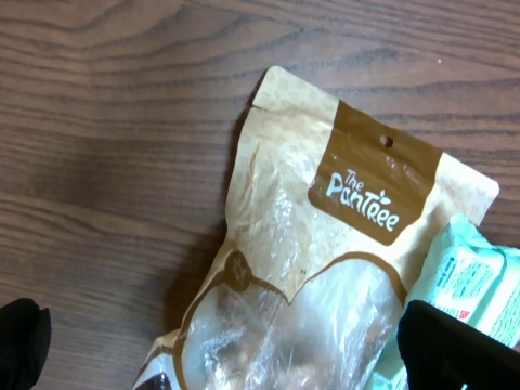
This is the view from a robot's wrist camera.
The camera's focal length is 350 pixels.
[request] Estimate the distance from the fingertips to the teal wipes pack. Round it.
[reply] 17 centimeters
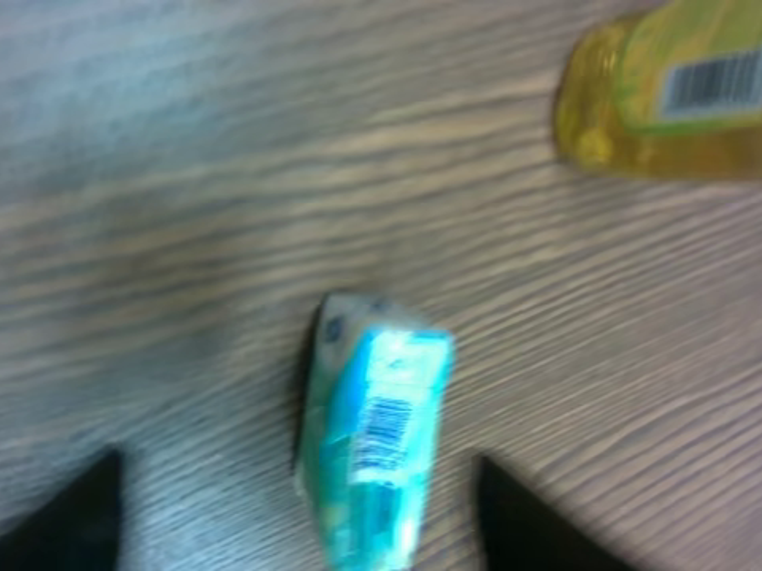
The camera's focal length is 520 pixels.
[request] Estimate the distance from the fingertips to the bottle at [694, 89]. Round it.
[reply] 16 centimeters
